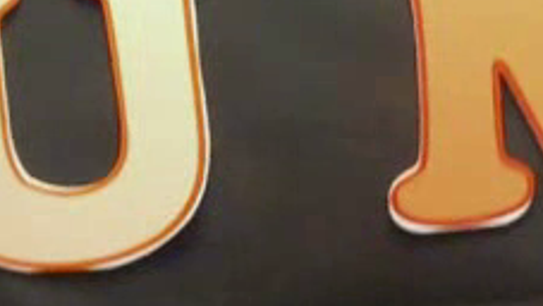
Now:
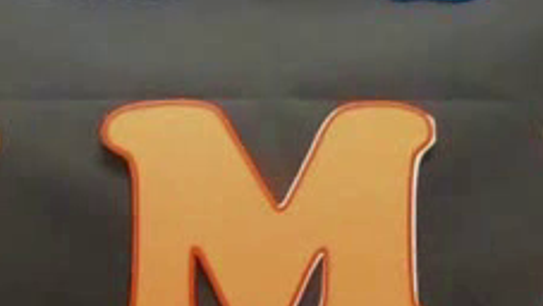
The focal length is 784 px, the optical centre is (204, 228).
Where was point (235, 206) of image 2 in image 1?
[542, 7]
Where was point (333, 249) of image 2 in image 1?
out of view
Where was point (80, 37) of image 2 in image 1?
out of view
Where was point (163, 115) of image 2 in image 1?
out of view
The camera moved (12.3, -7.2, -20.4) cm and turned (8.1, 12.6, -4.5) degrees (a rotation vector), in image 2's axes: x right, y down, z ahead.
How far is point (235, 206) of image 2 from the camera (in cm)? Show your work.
In image 1: (542, 7)
Lens distortion: too large to triangulate
Depth ≈ 87.3 cm
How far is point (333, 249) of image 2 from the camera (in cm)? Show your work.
In image 1: out of view, so can't triangulate
Depth ≈ 88.0 cm
